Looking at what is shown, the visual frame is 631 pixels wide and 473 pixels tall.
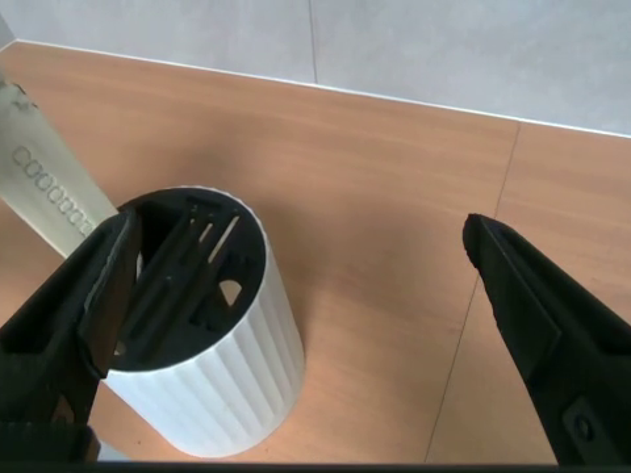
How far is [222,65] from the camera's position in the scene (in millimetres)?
778

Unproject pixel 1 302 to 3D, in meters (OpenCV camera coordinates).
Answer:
(-0.416, 0.088, 0.531)

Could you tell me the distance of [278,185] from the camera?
62.4cm

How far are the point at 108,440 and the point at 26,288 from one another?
261 millimetres

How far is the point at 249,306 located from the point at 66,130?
0.688 meters

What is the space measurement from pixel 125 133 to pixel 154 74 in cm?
17.3

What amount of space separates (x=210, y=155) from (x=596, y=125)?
0.548 m

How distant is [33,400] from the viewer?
0.062 meters

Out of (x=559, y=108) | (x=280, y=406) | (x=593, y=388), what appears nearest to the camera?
(x=593, y=388)

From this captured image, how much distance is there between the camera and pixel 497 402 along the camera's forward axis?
424 millimetres

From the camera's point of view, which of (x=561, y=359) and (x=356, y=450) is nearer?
(x=561, y=359)

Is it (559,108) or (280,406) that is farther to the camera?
(559,108)

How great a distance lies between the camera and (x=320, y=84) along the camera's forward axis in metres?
0.731

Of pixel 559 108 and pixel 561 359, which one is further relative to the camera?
pixel 559 108

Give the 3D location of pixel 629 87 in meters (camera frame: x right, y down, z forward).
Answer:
(0.381, -0.184, 0.567)

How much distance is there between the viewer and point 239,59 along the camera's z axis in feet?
2.511

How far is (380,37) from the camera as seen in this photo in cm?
63.1

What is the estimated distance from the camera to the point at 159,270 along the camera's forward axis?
0.947 ft

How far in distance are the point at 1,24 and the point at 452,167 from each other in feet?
3.431

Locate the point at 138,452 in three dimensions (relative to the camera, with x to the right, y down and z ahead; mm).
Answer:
(-173, 211, 406)

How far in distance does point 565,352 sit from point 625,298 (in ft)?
1.592

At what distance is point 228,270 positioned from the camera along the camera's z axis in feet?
0.949

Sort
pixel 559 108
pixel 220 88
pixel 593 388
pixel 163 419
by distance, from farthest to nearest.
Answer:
pixel 220 88 > pixel 559 108 > pixel 163 419 > pixel 593 388
